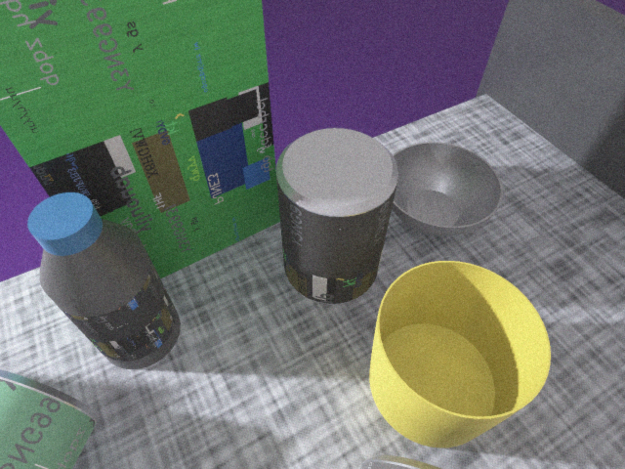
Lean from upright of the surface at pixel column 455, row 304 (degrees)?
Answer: about 3°
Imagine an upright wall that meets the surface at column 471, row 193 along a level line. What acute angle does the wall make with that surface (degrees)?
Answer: about 45°
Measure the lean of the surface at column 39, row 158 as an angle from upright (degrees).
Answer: about 0°
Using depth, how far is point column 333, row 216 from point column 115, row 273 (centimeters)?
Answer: about 12.0 centimetres
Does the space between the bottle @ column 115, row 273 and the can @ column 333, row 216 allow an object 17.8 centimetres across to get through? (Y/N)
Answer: N
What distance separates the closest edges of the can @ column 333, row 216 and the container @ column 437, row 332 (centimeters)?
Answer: about 3.1 centimetres
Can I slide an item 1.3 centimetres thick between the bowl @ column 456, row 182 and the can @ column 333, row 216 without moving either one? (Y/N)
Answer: Y
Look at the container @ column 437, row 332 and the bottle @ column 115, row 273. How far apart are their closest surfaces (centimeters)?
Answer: about 13.3 centimetres
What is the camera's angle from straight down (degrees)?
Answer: about 37°
